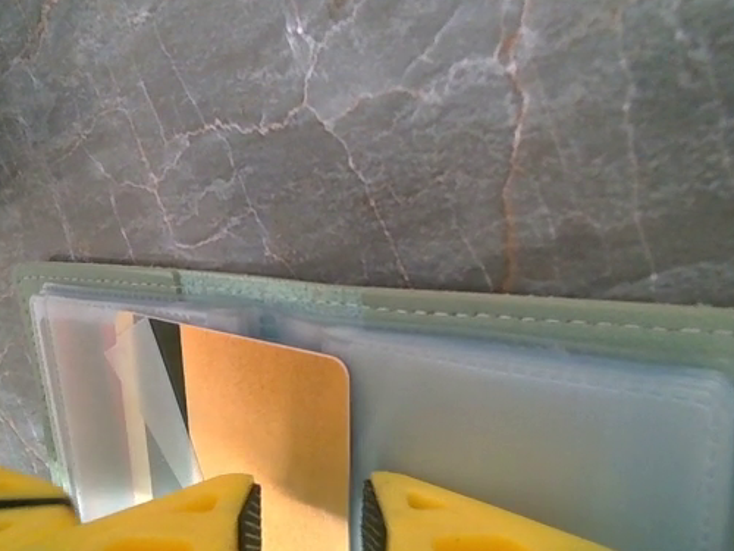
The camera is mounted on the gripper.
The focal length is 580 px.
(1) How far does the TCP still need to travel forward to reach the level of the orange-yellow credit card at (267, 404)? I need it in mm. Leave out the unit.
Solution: 17
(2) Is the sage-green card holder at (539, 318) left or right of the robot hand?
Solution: right
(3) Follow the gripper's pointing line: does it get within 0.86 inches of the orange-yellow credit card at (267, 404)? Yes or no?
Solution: Yes.
